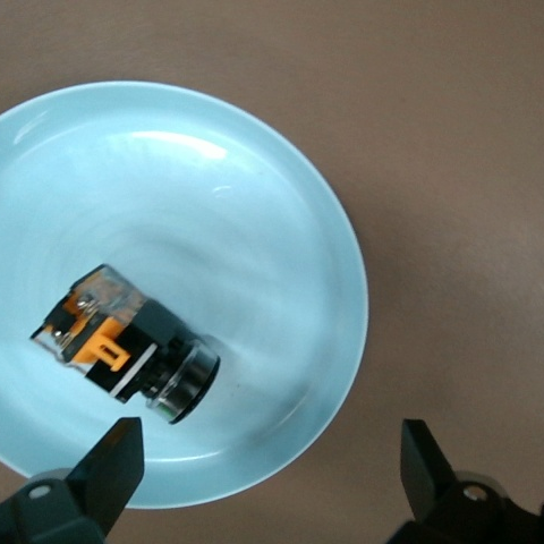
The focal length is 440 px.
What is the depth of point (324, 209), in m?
0.182
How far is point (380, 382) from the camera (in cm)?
22.1
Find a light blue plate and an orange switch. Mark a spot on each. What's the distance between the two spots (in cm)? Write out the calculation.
Light blue plate: at (217, 170), depth ~ 18.5 cm
Orange switch: at (126, 345), depth ~ 16.9 cm
Difference across the image ~ 7.8 cm
Depth difference = 18.5 - 16.9 = 1.6 cm
Distance = sqrt(difference across the image**2 + depth difference**2) = sqrt(7.8**2 + 1.6**2) = 8.0 cm
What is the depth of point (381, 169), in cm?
19.6
